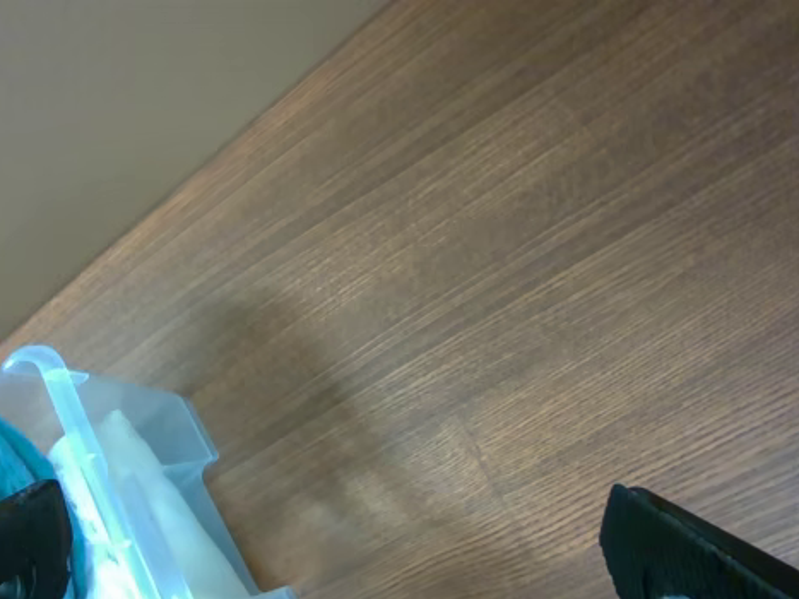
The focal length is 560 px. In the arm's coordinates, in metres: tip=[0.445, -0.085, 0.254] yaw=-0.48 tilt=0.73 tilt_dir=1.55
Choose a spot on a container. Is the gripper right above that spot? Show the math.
Container: at (59, 401)
Going straight down, the gripper lands at: (512, 450)
Gap right in the picture: about -0.227 m
Gap up in the picture: about 0.026 m
Picture right, in the arm's axes = (cos(yaw), sin(yaw)) = (cos(-0.48), sin(-0.48)) = (0.887, -0.462)
Picture up, in the arm's axes = (-sin(yaw), cos(yaw)) = (0.462, 0.887)
Move = gap right * picture right + gap up * picture up = -0.227 * (0.887, -0.462) + 0.026 * (0.462, 0.887) = (-0.189, 0.128) m
Target = tip + move = (0.445, -0.085) + (-0.189, 0.128) = (0.256, 0.043) m
Distance to move = sqrt((-0.189)^2 + 0.128^2) = 0.228 m
Lined up (within 0.02 m)? 0.228 >= 0.02, so no
